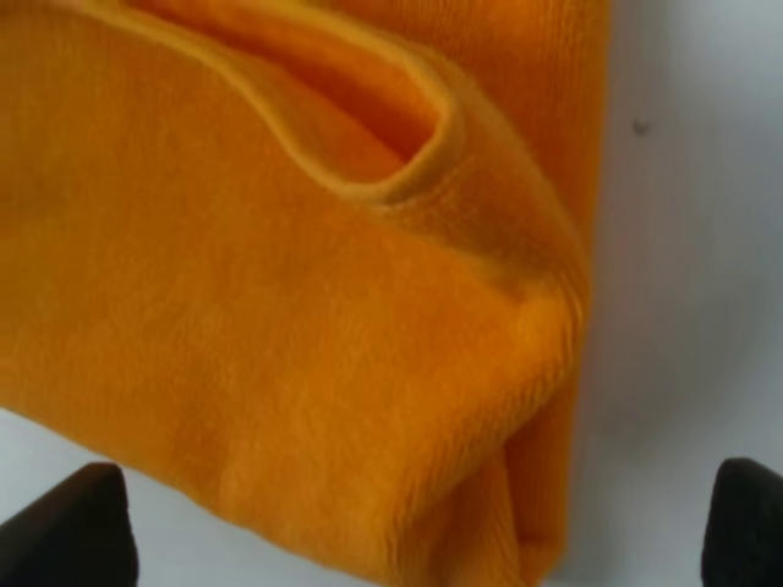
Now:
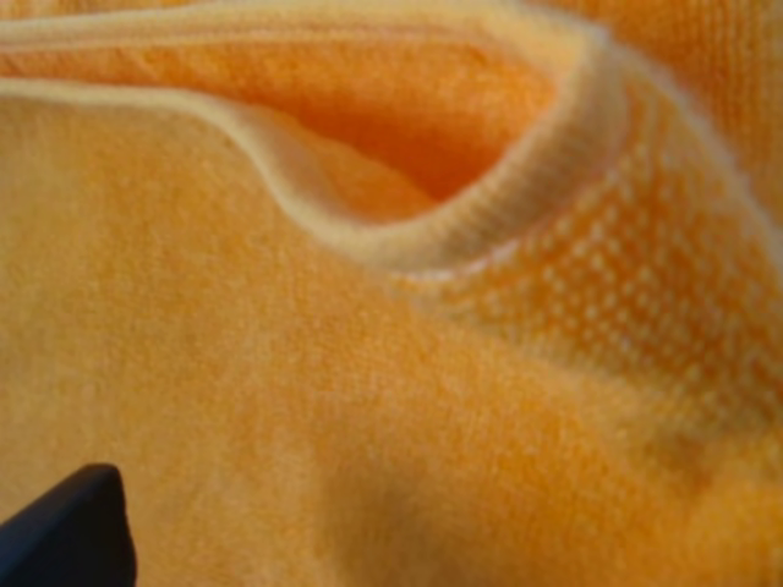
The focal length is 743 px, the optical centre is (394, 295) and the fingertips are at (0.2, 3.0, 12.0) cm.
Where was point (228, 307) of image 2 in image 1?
[217, 182]
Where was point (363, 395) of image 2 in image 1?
[323, 249]
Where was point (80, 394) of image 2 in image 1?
[89, 235]
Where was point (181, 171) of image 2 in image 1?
[191, 78]
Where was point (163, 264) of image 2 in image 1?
[167, 144]
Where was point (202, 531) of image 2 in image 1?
[183, 341]
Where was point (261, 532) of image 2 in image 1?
[230, 341]
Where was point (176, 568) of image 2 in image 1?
[159, 366]
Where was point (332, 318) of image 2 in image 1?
[301, 197]
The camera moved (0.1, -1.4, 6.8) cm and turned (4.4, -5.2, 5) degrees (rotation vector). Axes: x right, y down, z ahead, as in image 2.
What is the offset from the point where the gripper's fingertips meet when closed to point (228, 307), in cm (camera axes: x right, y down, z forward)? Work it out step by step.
Same point in image 1: (217, 182)
Lens distortion: small
Corrected for the turn = (217, 182) rotated by (-4.4, 5.2, -5) degrees = (282, 254)
Parallax in x = 282 - 228 = 54 px
Pixels from centre = 282 - 394 = -112 px
Depth = (focal length * move right - pixels from centre * move ahead) / parallax = (743 * 0.1 - (-112) * 6.8) / 54 = (74.3 - (-761.6)) / 54 = 835.9 / 54 = 15.5 cm
Right of the camera = (x - centre x) * depth / focal length = (228 - 394) * 15.5 / 743 = -3.5 cm
Down from the camera = (y - centre y) * depth / focal length = (307 - 295) * 15.5 / 743 = 0.3 cm
Offset = (right, down, depth) - fingertips = (-3.5, 0.3, 15.5) - (0.2, 3.0, 12.0) = (-3.7, -2.7, 3.5) cm
Between the fingers? no
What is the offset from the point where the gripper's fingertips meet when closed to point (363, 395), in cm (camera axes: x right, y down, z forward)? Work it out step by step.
Same point in image 1: (323, 249)
Lens distortion: small
Corrected for the turn = (323, 249) rotated by (-4.4, 5.2, -5) degrees = (389, 310)
Parallax in y = 310 - 395 = -85 px
Pixels from centre = 310 - 295 = 15 px
Depth = (focal length * move down - pixels from centre * move ahead) / parallax = (743 * (-1.4) - 15 * 6.8) / (-85) = (-1040.2 - 102) / (-85) = -1142.2 / (-85) = 13.4 cm
Right of the camera = (x - centre x) * depth / focal length = (363 - 394) * 13.4 / 743 = -0.6 cm
Down from the camera = (y - centre y) * depth / focal length = (395 - 295) * 13.4 / 743 = 1.8 cm
Offset = (right, down, depth) - fingertips = (-0.6, 1.8, 13.4) - (0.2, 3.0, 12.0) = (-0.8, -1.2, 1.4) cm
Between the fingers? no
